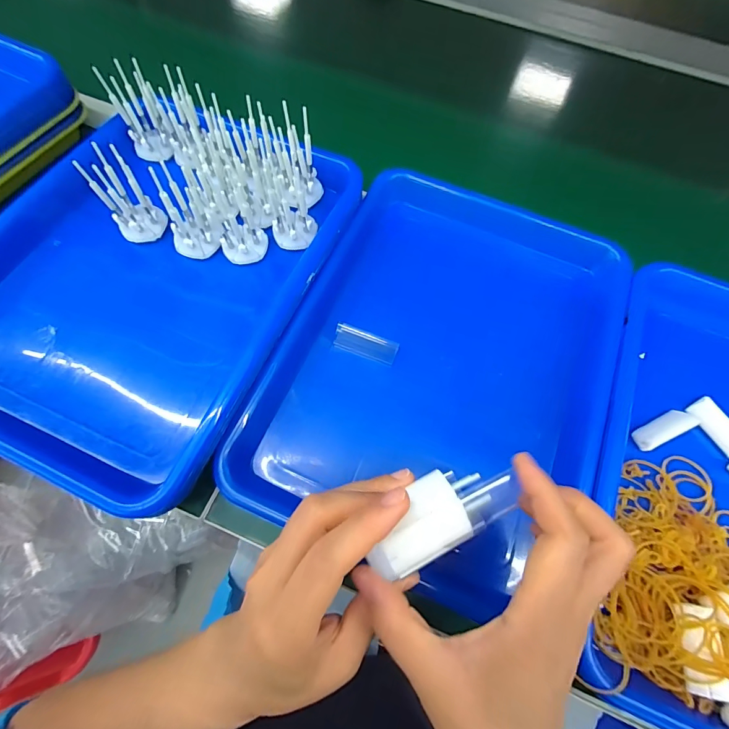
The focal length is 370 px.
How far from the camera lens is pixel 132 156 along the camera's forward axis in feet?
1.171

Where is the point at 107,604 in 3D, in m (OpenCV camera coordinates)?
(-0.439, 0.412, 0.640)

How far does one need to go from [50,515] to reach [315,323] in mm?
642

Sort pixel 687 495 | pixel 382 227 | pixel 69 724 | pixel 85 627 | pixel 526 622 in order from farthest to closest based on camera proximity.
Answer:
pixel 85 627 → pixel 382 227 → pixel 687 495 → pixel 69 724 → pixel 526 622

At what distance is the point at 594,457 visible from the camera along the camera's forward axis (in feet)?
0.867

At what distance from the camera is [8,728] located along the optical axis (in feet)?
0.726

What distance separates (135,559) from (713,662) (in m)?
0.754

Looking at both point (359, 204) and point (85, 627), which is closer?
point (359, 204)

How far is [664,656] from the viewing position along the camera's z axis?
0.221m

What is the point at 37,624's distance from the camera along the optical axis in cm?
55.9

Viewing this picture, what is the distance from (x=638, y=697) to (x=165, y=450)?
33.9 centimetres

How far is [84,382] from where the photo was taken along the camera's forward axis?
10.83 inches

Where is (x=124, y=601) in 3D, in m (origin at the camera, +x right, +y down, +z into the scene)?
(-0.427, 0.421, 0.664)

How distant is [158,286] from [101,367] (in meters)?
0.081

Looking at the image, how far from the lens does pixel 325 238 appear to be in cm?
31.7

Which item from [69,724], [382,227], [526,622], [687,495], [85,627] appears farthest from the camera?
[85,627]

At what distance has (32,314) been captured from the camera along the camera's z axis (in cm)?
29.7

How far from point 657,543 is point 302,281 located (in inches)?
12.24

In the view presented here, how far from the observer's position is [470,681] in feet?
0.527

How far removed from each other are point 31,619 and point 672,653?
2.576 feet

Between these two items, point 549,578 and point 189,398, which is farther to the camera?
point 189,398

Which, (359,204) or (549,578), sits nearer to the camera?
(549,578)

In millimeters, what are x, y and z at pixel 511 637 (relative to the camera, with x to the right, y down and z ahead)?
(63, 117, 160)
